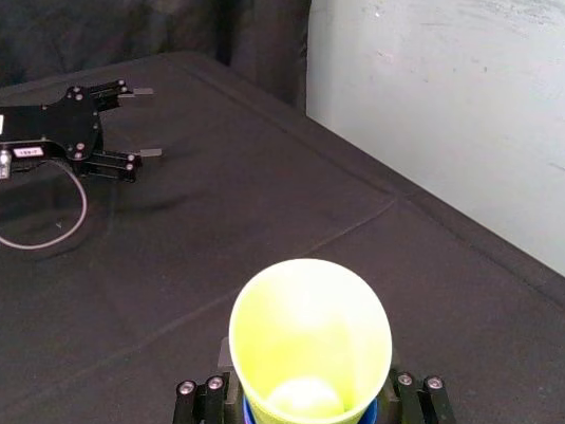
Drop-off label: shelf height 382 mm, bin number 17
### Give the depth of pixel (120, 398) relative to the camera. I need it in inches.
11in

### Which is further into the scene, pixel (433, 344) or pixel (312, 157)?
pixel (312, 157)

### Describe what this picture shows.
A gripper holds a bright yellow-green cup above a dark cloth, with a black robotic gripper and a looping cable at the left and a pale panel at the upper right.

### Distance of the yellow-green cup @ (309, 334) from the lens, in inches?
7in

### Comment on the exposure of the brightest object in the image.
The inside of the yellow-green cup is overexposed, with its bottom washed out to near white.

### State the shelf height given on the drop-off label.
382 mm

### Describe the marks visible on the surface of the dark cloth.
faint creases or fold lines

